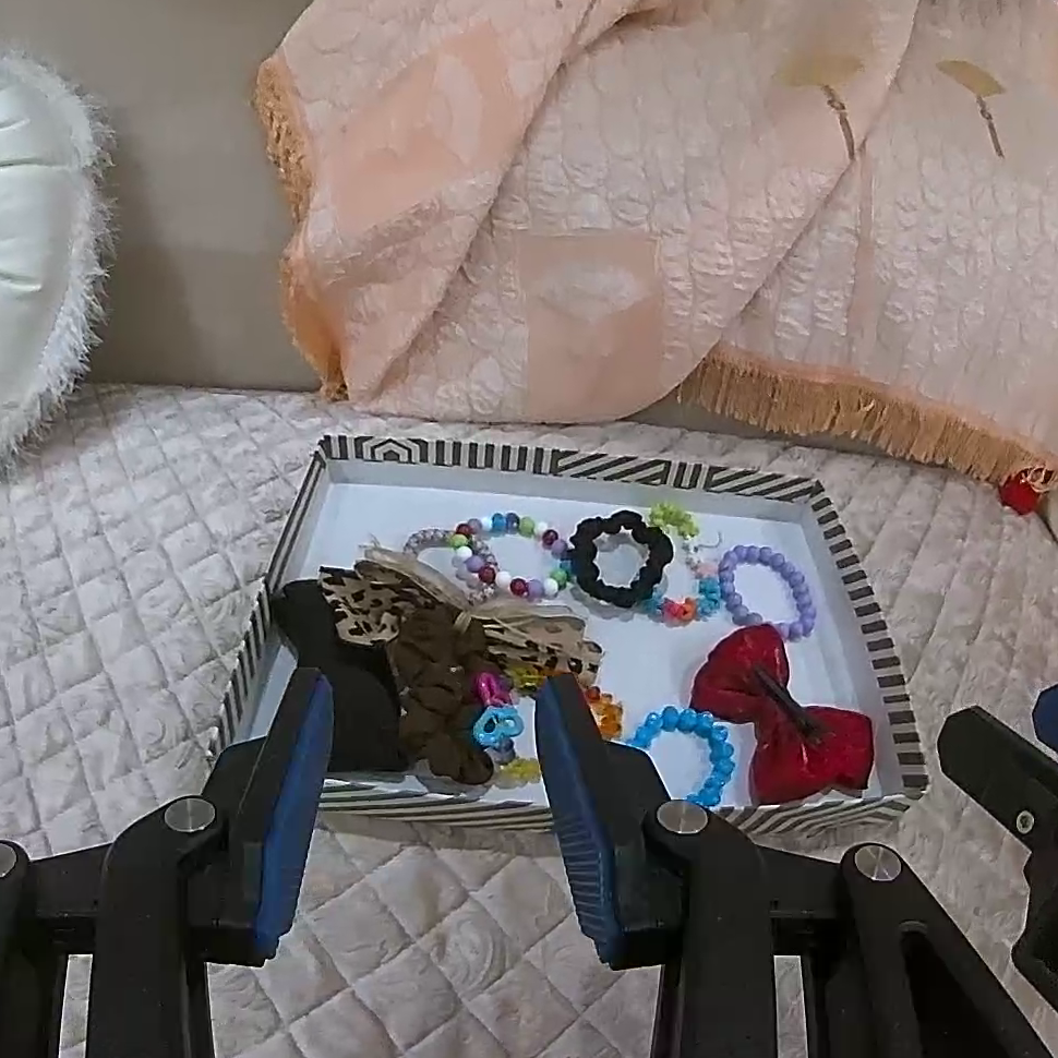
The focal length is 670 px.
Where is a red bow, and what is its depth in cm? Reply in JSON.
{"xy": [777, 712], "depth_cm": 28.9}
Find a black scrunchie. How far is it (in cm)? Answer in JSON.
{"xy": [587, 561], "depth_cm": 36.5}
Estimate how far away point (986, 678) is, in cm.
31.1
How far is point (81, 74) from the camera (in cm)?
40.4
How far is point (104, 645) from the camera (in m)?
0.344
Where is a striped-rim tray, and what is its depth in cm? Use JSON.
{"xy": [580, 461], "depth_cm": 40.6}
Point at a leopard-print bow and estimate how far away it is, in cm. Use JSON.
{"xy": [373, 603], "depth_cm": 31.8}
